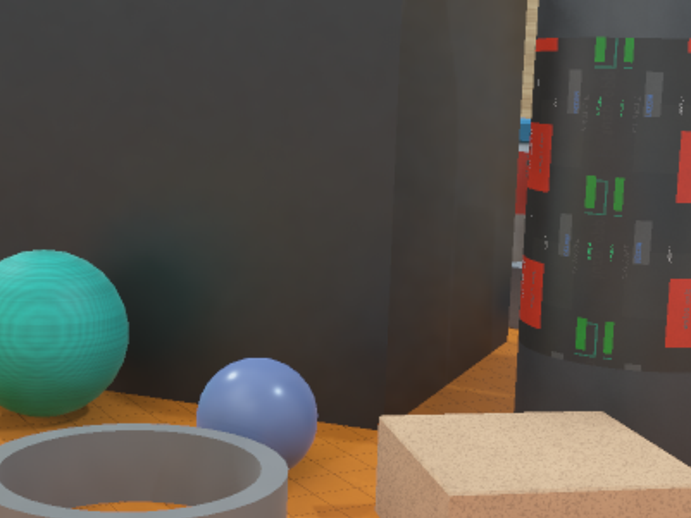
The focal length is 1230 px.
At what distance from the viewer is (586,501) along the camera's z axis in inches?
12.88

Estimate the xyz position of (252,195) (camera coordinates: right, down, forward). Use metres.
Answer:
(-0.038, -0.026, 0.498)

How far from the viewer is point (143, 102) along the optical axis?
1.676 feet

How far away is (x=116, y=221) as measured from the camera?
0.52 m

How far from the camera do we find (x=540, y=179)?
1.490 feet

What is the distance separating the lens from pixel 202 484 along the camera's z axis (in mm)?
392

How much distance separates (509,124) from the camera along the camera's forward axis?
634 mm

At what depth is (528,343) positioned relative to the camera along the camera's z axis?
465mm

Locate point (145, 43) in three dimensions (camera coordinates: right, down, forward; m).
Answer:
(-0.083, -0.089, 0.507)

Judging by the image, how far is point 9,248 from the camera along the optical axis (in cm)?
54.5
